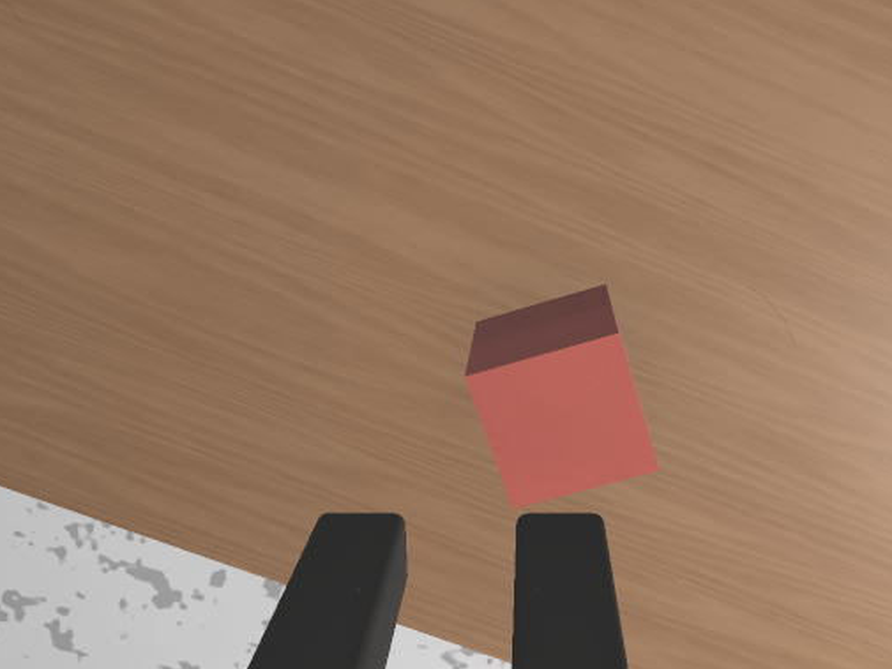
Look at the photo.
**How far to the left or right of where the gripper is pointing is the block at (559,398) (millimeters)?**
About 18 millimeters right, I think.

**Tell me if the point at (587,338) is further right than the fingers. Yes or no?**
Yes

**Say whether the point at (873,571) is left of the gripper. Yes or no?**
No

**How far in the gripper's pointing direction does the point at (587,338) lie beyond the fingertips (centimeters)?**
9.4 centimeters more.

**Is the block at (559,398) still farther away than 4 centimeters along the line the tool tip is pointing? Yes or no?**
Yes

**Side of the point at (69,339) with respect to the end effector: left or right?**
For the point at (69,339), it's left.

